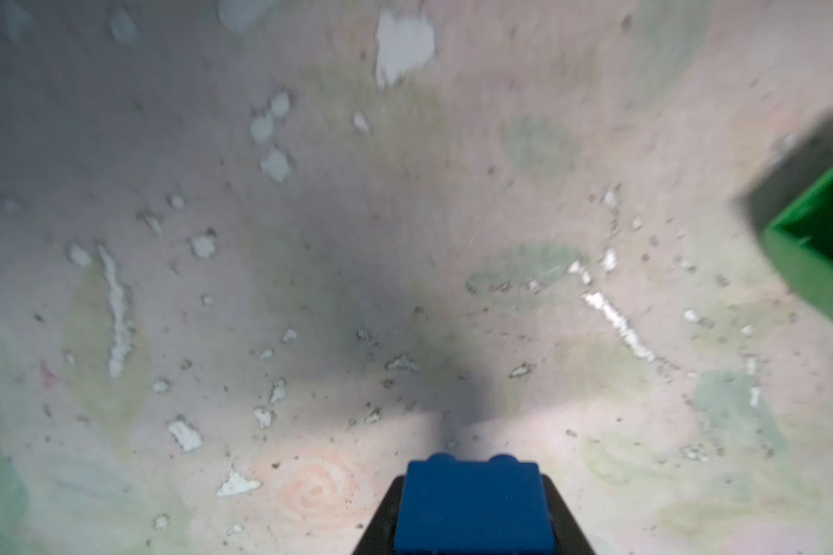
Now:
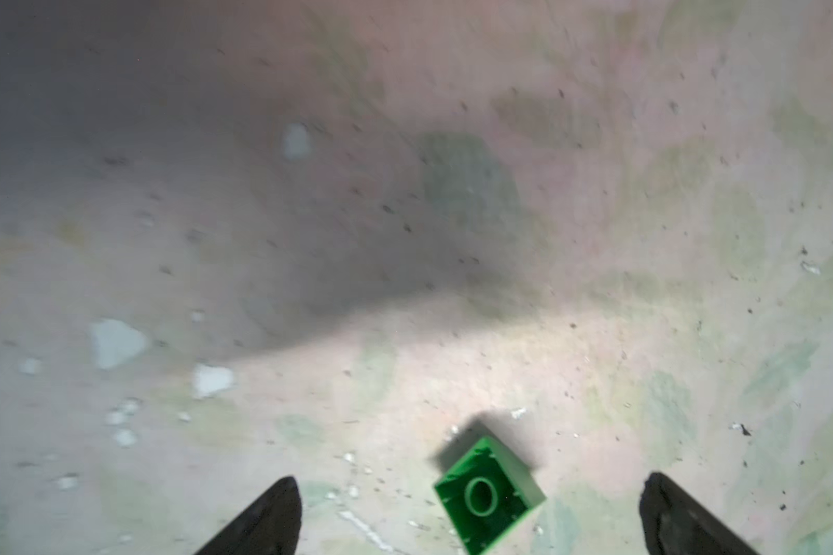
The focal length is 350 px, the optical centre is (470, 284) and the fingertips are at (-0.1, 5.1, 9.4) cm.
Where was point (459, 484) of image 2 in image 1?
[825, 215]
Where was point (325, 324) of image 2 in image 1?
out of view
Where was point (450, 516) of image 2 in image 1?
[813, 269]
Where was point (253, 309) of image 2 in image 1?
out of view
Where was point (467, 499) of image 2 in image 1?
out of view
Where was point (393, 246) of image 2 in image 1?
out of view
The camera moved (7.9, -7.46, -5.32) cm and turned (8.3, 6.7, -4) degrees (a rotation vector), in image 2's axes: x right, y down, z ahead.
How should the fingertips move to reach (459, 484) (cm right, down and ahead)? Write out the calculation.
In image 1: (825, 215)
Lens distortion: small
Corrected for the turn = (825, 215) rotated by (-8.3, -6.7, 4) degrees = (749, 292)
Shift in x = 749 - 459 = 290 px
Pixels from centre = 749 - 470 = 279 px
Depth = (focal length · move right - pixels from centre · move ahead) / shift = (350 · 7.9 - 279 · (-5.32)) / 290 = (2765 - (-1484.28)) / 290 = 4249.28 / 290 = 14.7 cm
Right of the camera ≈ -0.4 cm
Down from the camera ≈ 7.8 cm
Offset = (right, down, depth) - fingertips = (-0.4, 7.8, 14.7) - (-0.1, 5.1, 9.4) = (-0.3, 2.7, 5.3) cm
Between the fingers? no
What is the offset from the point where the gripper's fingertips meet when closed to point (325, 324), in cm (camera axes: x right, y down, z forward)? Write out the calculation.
In image 1: out of view, so can't triangulate
Estimated depth ≈ 13.7 cm
Right of the camera ≈ -5.7 cm
Down from the camera ≈ 1.4 cm
Offset = (right, down, depth) - fingertips = (-5.7, 1.4, 13.7) - (-0.1, 5.1, 9.4) = (-5.6, -3.7, 4.3) cm
Between the fingers? no
